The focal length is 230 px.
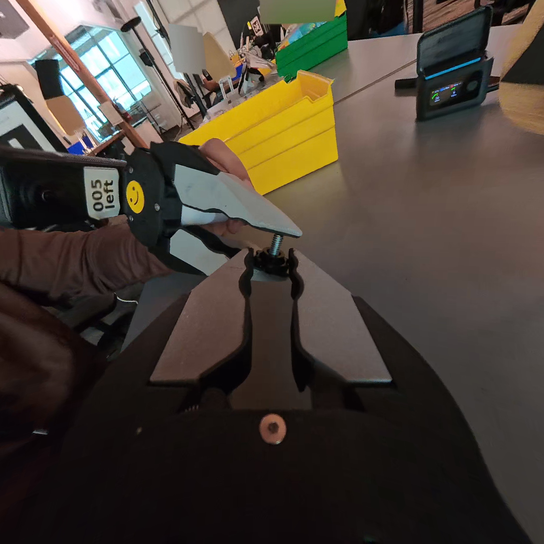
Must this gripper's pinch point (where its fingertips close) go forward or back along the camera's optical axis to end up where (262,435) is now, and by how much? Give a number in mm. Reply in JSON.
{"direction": "back", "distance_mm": 103}

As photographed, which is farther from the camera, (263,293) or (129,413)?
(263,293)

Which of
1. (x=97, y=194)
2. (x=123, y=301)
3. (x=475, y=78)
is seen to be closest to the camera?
(x=97, y=194)

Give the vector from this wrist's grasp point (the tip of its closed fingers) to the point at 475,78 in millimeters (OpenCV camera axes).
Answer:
(254, -226, 132)

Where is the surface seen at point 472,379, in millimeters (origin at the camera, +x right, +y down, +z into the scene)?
(118, 63, 134)

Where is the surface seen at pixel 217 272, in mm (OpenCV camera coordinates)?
(-26, 0, 109)

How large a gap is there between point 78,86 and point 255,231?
6.192m

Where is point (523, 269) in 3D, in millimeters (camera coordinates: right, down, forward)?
(177, -2, 160)

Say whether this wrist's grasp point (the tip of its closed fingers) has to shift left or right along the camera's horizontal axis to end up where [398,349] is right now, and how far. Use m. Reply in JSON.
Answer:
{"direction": "right", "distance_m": 0.040}

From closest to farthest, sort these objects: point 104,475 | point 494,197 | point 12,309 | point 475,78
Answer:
point 104,475 < point 494,197 < point 475,78 < point 12,309

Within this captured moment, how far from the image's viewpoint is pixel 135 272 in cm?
35.8

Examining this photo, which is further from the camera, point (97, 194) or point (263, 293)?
point (263, 293)

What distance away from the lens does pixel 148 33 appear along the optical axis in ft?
15.233

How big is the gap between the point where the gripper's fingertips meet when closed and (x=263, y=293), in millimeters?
101

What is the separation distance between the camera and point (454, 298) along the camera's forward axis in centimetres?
16.6

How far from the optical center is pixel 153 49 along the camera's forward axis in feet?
15.731

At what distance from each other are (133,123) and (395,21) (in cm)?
480.0

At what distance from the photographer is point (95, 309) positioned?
0.509m

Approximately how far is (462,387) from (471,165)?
0.234m

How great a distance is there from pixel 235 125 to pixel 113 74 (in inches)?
265.11

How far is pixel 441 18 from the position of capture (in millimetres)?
3156

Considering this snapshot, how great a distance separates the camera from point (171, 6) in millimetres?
4945

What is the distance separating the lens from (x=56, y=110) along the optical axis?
1.767 meters

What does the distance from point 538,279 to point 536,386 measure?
7.4 cm

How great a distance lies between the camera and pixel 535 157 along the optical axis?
0.707 ft

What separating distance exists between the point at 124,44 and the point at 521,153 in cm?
725.6

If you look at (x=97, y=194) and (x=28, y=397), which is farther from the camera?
(x=28, y=397)
